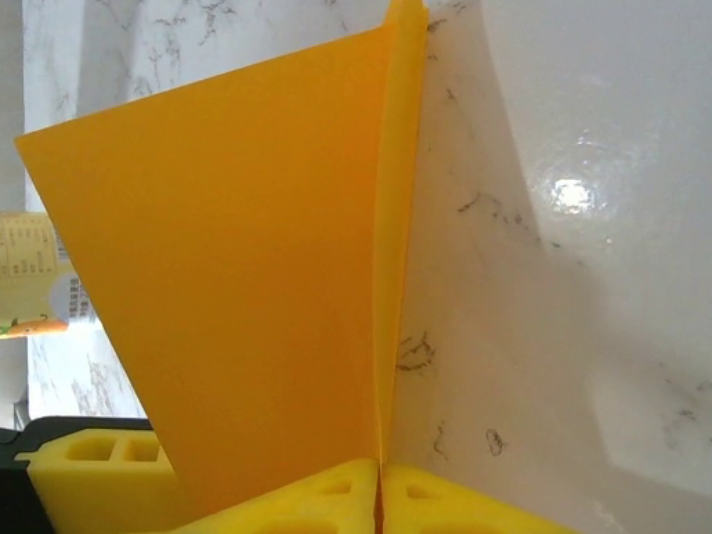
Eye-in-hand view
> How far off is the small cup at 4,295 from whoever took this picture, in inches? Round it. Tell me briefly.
The camera sees the small cup at 4,295 at a depth of 11 inches.
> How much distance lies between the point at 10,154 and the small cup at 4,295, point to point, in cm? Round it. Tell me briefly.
The point at 10,154 and the small cup at 4,295 are 29 centimeters apart.
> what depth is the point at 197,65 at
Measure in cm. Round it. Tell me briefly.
Along the camera's viewing axis, the point at 197,65 is 20 centimeters out.
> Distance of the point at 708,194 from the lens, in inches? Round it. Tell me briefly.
The estimated depth of the point at 708,194 from the camera is 3 inches.
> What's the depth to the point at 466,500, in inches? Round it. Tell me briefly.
Relative to the camera, the point at 466,500 sits at a depth of 3 inches.
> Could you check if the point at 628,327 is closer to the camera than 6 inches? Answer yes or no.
yes
